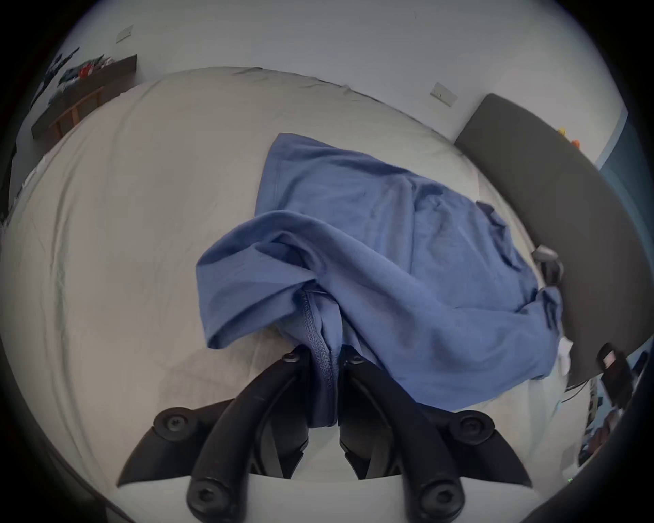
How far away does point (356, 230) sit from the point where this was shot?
7.3 inches
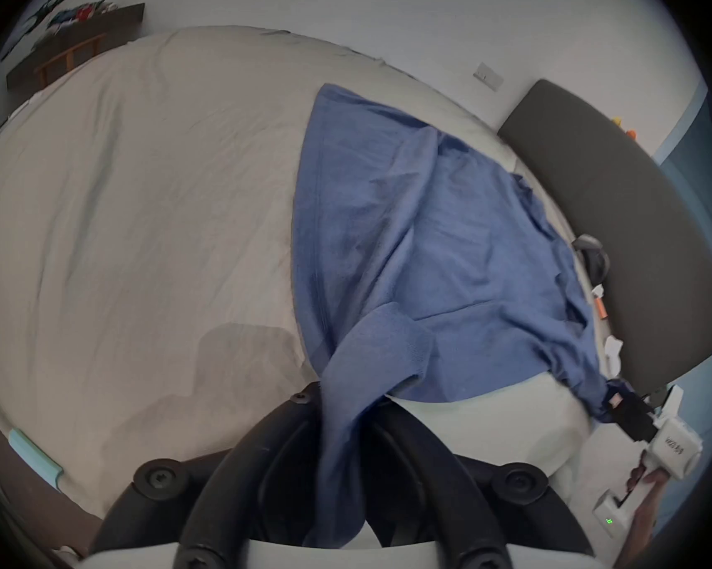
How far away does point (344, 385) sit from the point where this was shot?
3.8 inches
